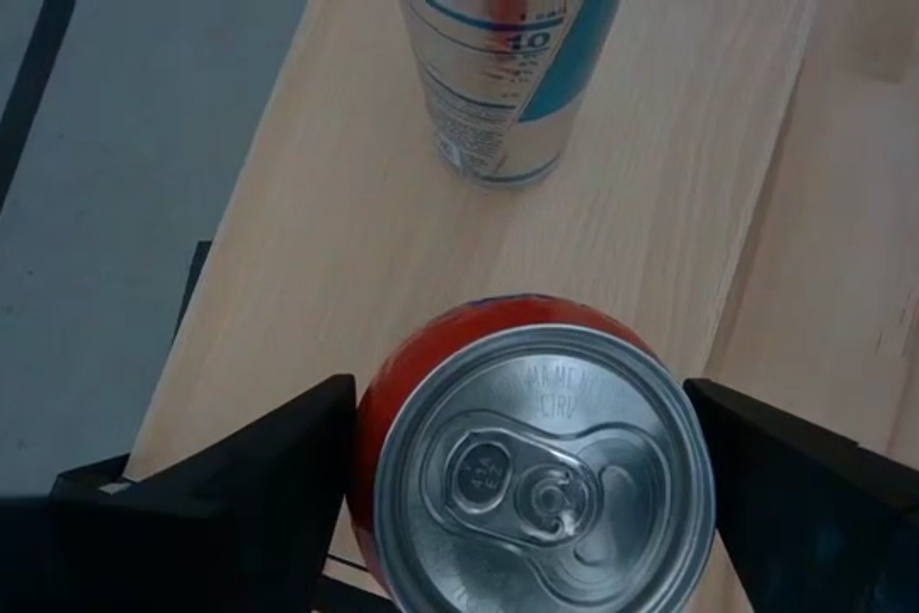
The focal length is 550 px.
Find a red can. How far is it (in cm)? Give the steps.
Position in the image: (521, 469)
Edge pixels: (354, 453), (708, 453)
Size in pixels = 708 - 354 = 354 px
Real size: about 5.9 cm
Distance from the camera = focal length * real size / size in pixels = 550 * 5.9 / 354 = 9.2 cm
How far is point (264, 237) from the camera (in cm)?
21.2
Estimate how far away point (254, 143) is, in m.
0.215
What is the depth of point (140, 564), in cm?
4.6
